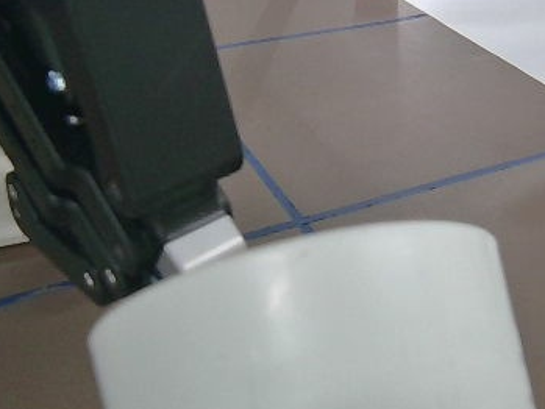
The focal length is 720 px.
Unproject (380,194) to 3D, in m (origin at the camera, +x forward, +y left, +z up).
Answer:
(0.682, -0.103, 0.010)

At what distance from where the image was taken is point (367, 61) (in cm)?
93.9

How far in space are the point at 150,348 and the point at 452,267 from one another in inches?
2.49

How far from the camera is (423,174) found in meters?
0.710

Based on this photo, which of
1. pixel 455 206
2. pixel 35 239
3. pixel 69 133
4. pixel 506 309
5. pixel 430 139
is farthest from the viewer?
pixel 430 139

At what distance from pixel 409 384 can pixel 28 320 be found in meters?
0.464

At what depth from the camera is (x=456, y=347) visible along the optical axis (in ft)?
0.471

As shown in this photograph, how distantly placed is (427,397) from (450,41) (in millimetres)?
924

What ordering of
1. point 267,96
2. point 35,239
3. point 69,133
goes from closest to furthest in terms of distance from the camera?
1. point 69,133
2. point 35,239
3. point 267,96

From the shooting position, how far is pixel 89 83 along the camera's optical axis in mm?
173

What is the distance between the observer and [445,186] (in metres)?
0.690

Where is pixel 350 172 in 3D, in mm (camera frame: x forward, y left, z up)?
(715, -78, 32)

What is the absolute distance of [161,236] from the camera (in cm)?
19.2

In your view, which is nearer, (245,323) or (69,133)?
(245,323)

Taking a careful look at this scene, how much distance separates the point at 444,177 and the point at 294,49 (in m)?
0.356

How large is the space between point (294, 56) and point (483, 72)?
248 mm

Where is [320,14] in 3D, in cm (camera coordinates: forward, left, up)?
(108.1, -7.3, 28.7)

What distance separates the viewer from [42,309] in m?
0.562

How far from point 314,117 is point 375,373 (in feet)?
2.245

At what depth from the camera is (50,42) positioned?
7.18 inches

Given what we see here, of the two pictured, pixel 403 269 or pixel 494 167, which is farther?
pixel 494 167

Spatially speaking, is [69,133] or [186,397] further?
[69,133]

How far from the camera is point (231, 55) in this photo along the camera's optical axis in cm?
95.4
